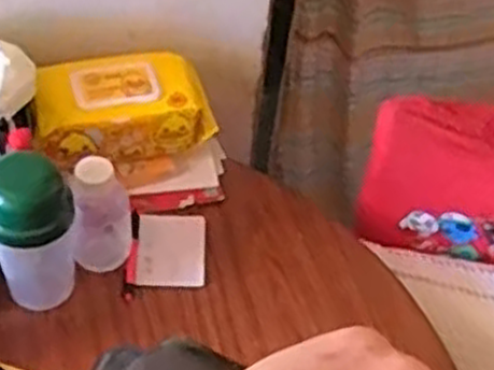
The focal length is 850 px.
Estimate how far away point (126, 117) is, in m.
0.941
